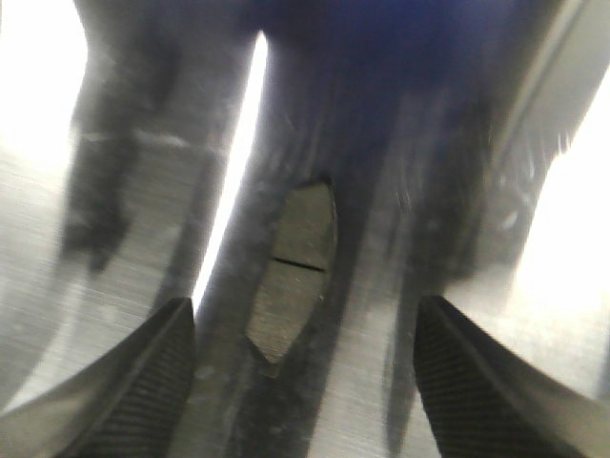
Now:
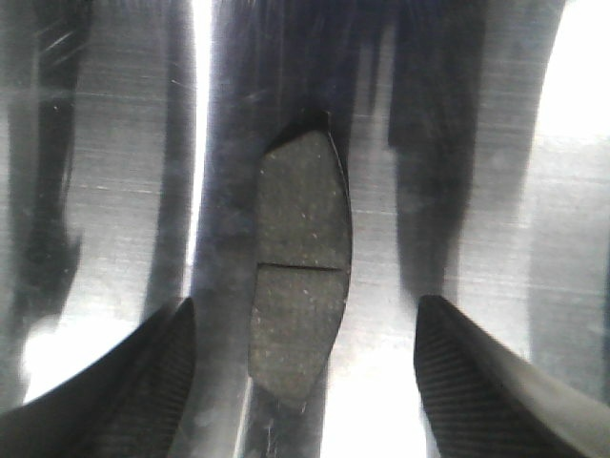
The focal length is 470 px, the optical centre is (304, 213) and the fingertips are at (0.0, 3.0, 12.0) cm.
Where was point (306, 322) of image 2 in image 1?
[293, 300]
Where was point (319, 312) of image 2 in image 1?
[303, 295]
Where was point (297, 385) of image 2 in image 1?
[278, 346]
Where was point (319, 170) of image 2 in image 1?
[322, 206]
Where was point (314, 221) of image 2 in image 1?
[312, 235]
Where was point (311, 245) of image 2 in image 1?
[307, 250]
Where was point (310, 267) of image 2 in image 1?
[304, 264]
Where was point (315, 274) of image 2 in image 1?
[306, 269]
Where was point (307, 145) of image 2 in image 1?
[318, 191]
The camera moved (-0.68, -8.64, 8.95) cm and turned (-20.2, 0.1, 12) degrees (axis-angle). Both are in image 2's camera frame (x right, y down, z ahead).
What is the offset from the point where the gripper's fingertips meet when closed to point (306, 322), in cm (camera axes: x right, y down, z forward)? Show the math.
Same point in image 1: (293, 300)
Lens distortion: small
Corrected for the turn = (293, 300) rotated by (20.2, -0.1, -12) degrees = (293, 134)
Parallax in y = 134 - 322 = -188 px
Pixels from centre = 134 - 213 = -79 px
Depth = (focal length × move down - pixels from centre × move ahead) / parallax = (470 × (-8.64) - (-79) × 8.95) / (-188) = (-4060.8 - (-707.05)) / (-188) = -3353.75 / (-188) = 17.8 cm
Right of the camera = (x - centre x) × depth / focal length = (306 - 304) × 17.8 / 470 = 0.1 cm
Down from the camera = (y - centre y) × depth / focal length = (322 - 213) × 17.8 / 470 = 4.1 cm
From the fingertips = (right, down, depth) - fingertips = (0.1, 4.1, 17.8) - (0.0, 3.0, 12.0) = (0.1, 1.1, 5.8) cm
Is that point where the fingertips would close? no
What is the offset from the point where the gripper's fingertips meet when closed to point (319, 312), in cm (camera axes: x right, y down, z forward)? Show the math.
Same point in image 1: (303, 295)
Lens distortion: small
Corrected for the turn = (303, 295) rotated by (20.2, -0.1, -12) degrees = (302, 127)
Parallax in y = 127 - 312 = -185 px
Pixels from centre = 127 - 213 = -86 px
Depth = (focal length × move down - pixels from centre × move ahead) / parallax = (470 × (-8.64) - (-86) × 8.95) / (-185) = (-4060.8 - (-769.7)) / (-185) = -3291.1 / (-185) = 17.8 cm
Right of the camera = (x - centre x) × depth / focal length = (319 - 304) × 17.8 / 470 = 0.6 cm
Down from the camera = (y - centre y) × depth / focal length = (312 - 213) × 17.8 / 470 = 3.7 cm
From the fingertips = (right, down, depth) - fingertips = (0.6, 3.7, 17.8) - (0.0, 3.0, 12.0) = (0.6, 0.7, 5.8) cm
Is that point where the fingertips would close? no
